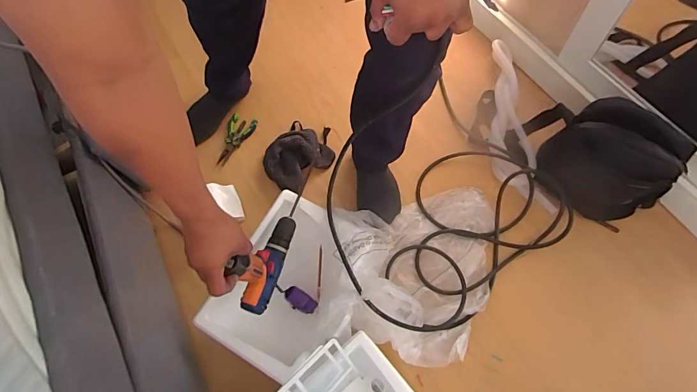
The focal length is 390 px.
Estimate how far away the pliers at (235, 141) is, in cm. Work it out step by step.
Edges: (237, 114), (222, 164)
Physical span across the line of sight: about 14.3 cm
Span in the image = sqrt((237 - 222)^2 + (164 - 114)^2) = 52 px
Depth = focal length * physical span / span in the image = 390 * 14.3 / 52 = 107.2 cm
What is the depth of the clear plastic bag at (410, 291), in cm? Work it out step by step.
Edges: (442, 192), (442, 367)
Physical span across the line of sight: about 37.0 cm
Span in the image = 367 - 192 = 175 px
Depth = focal length * physical span / span in the image = 390 * 37.0 / 175 = 82.5 cm
